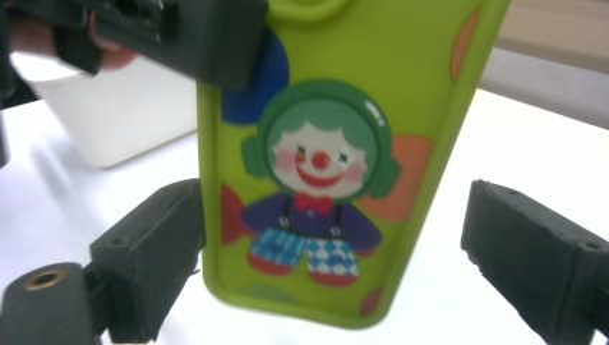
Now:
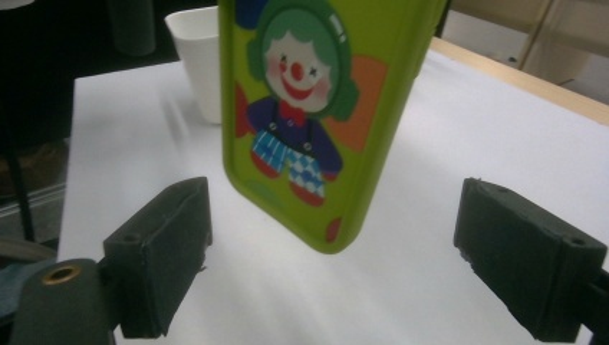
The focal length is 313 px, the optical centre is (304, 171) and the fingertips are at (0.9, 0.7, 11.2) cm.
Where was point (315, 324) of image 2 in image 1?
out of view
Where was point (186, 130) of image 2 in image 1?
[68, 180]
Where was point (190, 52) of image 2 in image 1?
[52, 93]
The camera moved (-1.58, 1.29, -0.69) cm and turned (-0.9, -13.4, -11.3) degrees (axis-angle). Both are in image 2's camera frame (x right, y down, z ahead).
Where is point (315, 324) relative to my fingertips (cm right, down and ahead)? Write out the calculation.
In image 1: out of view, so can't triangulate
Estimated depth ≈ 18.2 cm
Right of the camera = (x − centre x) × depth / focal length = (315 − 304) × 18.2 / 313 = 0.6 cm
Down from the camera = (y − centre y) × depth / focal length = (324 − 171) × 18.2 / 313 = 8.9 cm
From the fingertips = (right, down, depth) − fingertips = (0.6, 8.9, 18.2) − (0.9, 0.7, 11.2) = (-0.3, 8.2, 7.0) cm
Would the fingertips close on that exact spot? no
